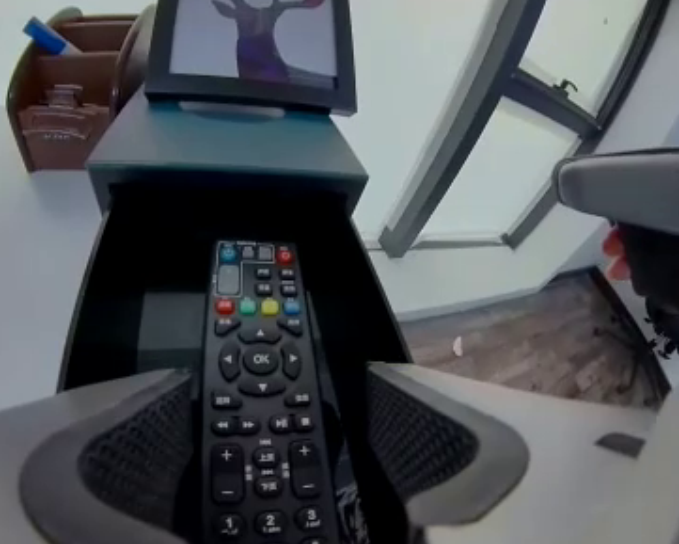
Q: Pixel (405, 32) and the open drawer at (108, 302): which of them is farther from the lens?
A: pixel (405, 32)
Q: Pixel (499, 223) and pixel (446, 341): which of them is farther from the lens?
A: pixel (499, 223)
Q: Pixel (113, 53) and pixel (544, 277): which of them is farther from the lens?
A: pixel (544, 277)
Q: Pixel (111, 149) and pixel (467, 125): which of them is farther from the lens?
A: pixel (467, 125)
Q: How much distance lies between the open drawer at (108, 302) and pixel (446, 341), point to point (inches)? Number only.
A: 52.5
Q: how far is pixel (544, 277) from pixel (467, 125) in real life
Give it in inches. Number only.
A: 55.4
